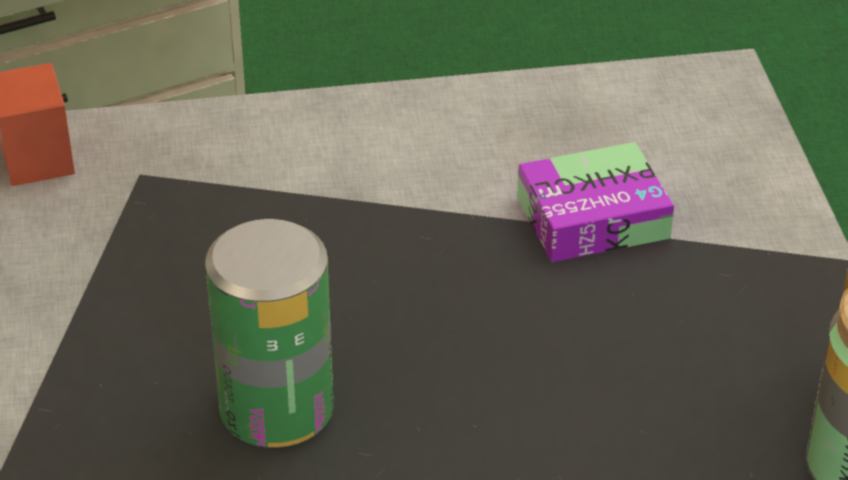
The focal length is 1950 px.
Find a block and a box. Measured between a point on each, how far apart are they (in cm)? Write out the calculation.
Block: pixel (34, 125), depth ≈ 126.6 cm
Box: pixel (594, 201), depth ≈ 123.5 cm
Gap in the image plane ≈ 36.4 cm
Depth gap = 126.6 − 123.5 = 3.1 cm
Total distance = √(gap in the image plane² + depth gap²) = √(36.4² + 3.1²) = 36.5 cm
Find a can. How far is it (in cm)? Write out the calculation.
Position in the image: (271, 332)
Edge pixels: (264, 219), (274, 447)
Apparent size = √((274 − 264)² + (447 − 219)²) = 228 px
Actual size ≈ 13.2 cm
Distance = focal length × actual size / apparent size = 1950 × 13.2 / 228 = 112.9 cm
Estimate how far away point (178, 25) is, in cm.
237.4
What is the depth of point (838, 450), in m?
1.055
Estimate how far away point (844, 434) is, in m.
1.046
